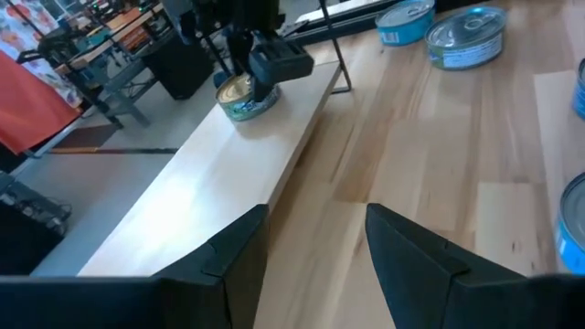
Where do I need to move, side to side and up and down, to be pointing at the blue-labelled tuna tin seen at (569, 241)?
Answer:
147 mm to the right / 41 mm down.
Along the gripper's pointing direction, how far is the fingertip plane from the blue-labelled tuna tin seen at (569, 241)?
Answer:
47 mm.
